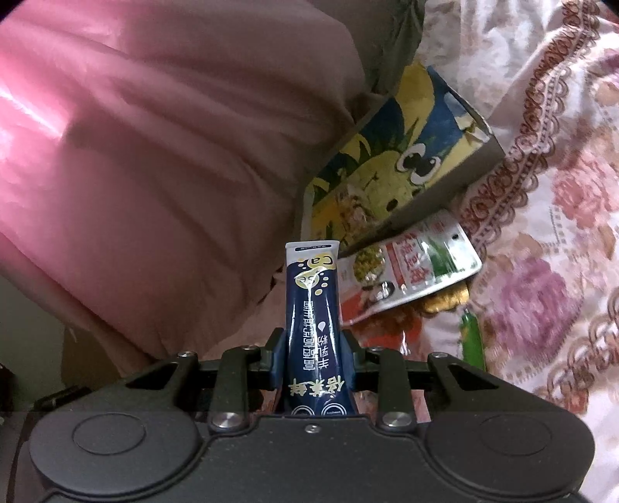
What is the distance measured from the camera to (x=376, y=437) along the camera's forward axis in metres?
0.052

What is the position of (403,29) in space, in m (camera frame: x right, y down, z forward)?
(0.204, -0.532, 0.464)

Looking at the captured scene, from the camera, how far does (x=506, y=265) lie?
215 millimetres

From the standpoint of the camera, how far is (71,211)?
0.472 m

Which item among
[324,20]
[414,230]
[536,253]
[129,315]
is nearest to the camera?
[536,253]

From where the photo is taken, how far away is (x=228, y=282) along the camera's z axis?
653mm

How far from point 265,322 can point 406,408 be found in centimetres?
42.1

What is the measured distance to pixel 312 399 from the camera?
0.367ft

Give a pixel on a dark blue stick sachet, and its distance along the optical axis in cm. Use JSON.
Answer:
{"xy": [312, 306], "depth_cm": 13.9}

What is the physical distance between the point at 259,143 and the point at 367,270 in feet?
1.077

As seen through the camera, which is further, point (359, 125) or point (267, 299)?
point (267, 299)

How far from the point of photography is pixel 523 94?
21.8cm

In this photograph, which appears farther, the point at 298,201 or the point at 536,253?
the point at 298,201

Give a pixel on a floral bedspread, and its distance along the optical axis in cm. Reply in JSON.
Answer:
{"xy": [542, 232], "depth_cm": 20.1}

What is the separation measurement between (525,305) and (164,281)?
672 millimetres

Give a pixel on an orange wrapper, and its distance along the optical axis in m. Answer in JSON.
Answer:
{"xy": [394, 328], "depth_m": 0.274}

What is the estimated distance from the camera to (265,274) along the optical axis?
1.951 feet

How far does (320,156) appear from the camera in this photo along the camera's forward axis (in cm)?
56.0

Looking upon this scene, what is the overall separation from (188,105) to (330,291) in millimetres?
445

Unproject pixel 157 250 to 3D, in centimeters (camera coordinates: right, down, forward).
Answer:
(-35.6, -3.6, 59.4)
